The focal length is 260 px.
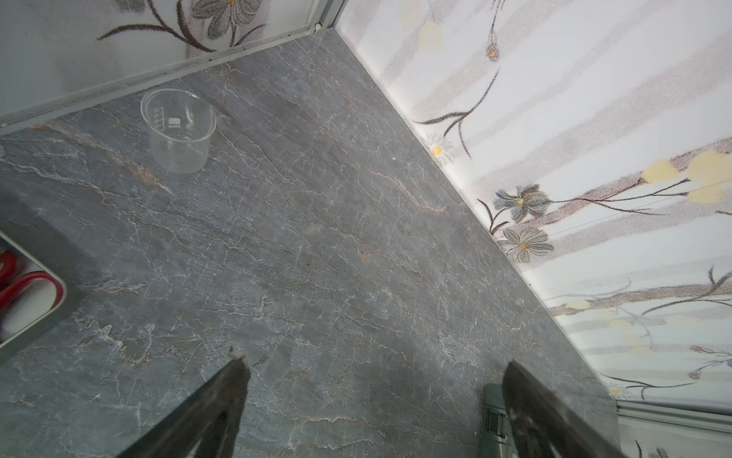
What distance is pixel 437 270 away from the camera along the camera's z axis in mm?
418

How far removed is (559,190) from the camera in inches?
18.96

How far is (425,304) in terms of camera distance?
38.0 centimetres

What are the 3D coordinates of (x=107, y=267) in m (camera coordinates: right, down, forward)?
(-0.205, 0.030, 0.197)

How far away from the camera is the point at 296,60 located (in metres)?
0.371

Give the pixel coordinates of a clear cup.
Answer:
[177,129]

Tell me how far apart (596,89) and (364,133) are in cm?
34.9

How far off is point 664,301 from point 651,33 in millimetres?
482

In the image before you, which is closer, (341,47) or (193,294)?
(193,294)

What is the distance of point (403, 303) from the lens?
358 mm

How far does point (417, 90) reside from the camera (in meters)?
0.481

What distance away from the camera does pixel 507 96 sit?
0.429 m

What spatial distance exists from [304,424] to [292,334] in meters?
0.078

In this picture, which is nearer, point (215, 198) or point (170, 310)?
point (170, 310)

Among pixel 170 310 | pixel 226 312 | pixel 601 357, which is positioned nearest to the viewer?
pixel 170 310

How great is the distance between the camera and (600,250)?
51.3 centimetres

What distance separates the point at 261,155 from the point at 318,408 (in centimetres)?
26.2

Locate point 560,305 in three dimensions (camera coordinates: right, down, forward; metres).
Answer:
(0.465, 0.184, 0.633)
